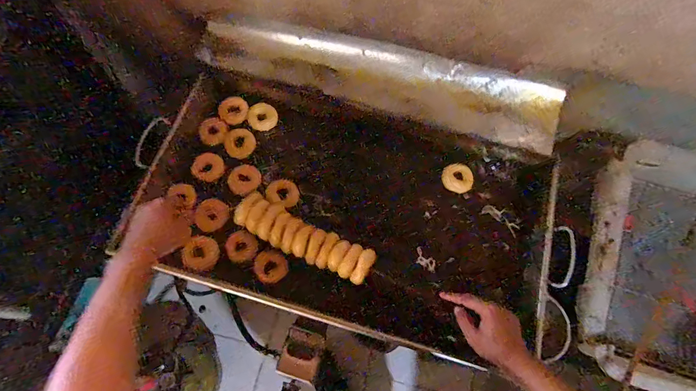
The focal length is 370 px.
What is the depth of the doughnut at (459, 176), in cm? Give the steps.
Edges: (440, 178), (474, 178)
True size ~ 8.3 cm
Apparent size = 474 - 440 = 34 px
Depth = focal length * true size / apparent size = 370 * 8.3 / 34 = 90.3 cm
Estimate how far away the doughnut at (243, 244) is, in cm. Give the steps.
Edges: (224, 246), (258, 246)
True size ~ 7.8 cm
Apparent size = 258 - 224 = 34 px
Depth = focal length * true size / apparent size = 370 * 7.8 / 34 = 84.9 cm
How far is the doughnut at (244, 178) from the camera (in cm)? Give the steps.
Edges: (227, 180), (262, 180)
True size ~ 8.4 cm
Apparent size = 262 - 227 = 35 px
Depth = focal length * true size / apparent size = 370 * 8.4 / 35 = 88.8 cm
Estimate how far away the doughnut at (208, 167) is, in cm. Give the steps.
Edges: (190, 167), (225, 167)
True size ~ 8.5 cm
Apparent size = 225 - 190 = 35 px
Depth = focal length * true size / apparent size = 370 * 8.5 / 35 = 89.9 cm
